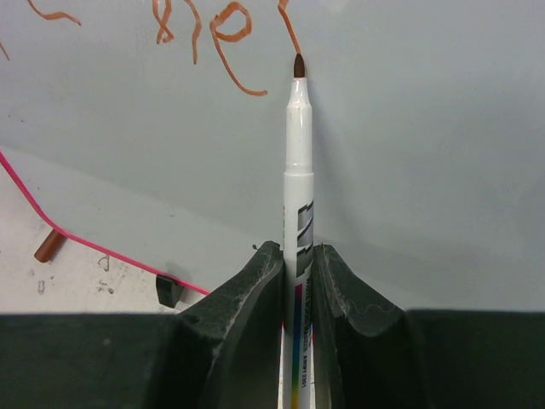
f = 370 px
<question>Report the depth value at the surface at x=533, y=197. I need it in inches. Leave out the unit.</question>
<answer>4.4</answer>
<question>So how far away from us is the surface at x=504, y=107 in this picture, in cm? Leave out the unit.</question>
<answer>9.7</answer>
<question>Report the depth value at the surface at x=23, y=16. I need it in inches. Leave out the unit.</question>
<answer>6.1</answer>
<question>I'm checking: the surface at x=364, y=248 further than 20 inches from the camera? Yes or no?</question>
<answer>no</answer>
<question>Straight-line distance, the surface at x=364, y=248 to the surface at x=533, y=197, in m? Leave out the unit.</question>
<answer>0.072</answer>
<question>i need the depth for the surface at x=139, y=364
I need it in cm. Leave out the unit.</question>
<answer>3.0</answer>
